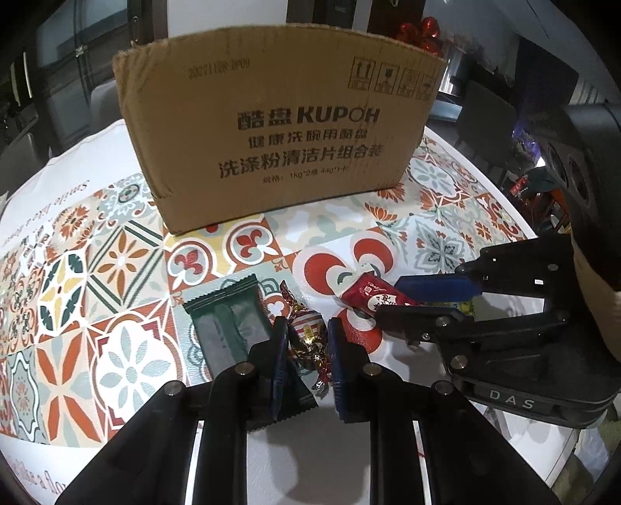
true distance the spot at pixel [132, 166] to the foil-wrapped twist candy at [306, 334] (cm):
31
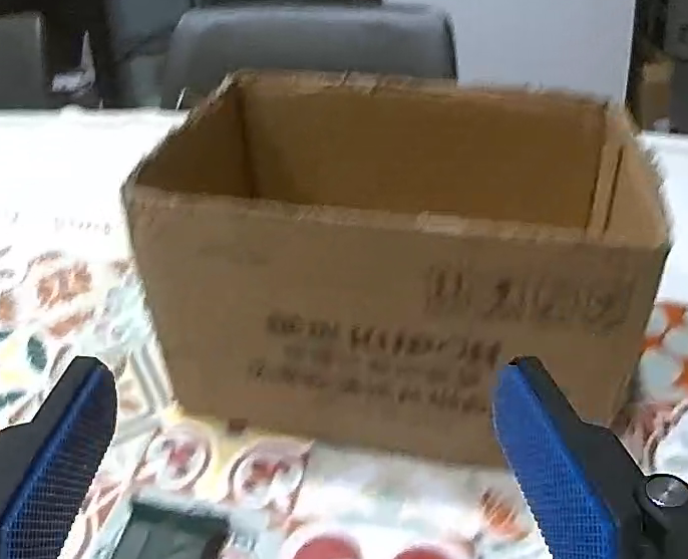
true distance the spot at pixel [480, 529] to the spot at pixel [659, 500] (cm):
23
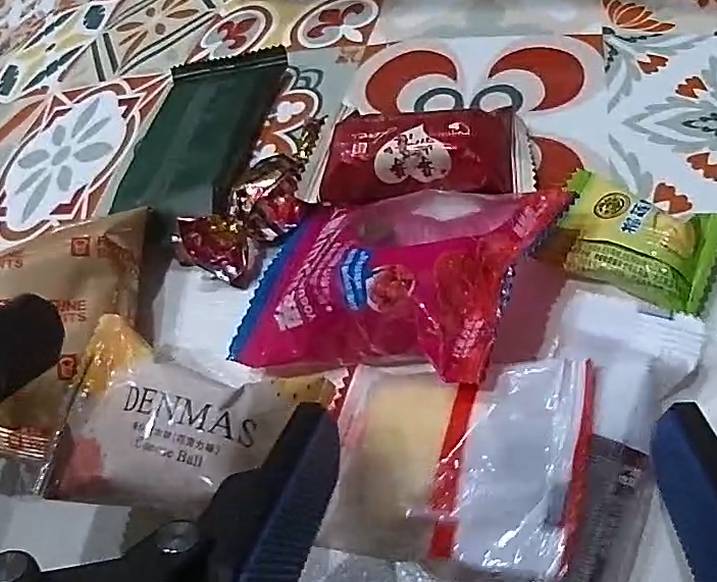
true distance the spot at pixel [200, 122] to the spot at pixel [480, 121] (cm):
11
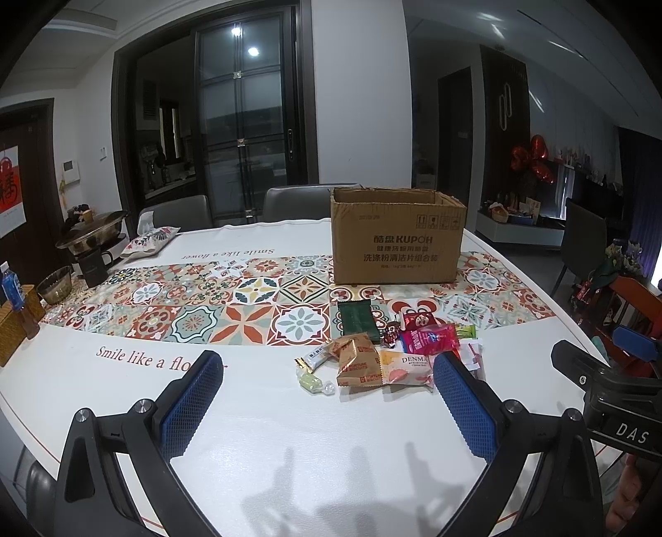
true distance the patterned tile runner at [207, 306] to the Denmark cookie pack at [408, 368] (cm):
35
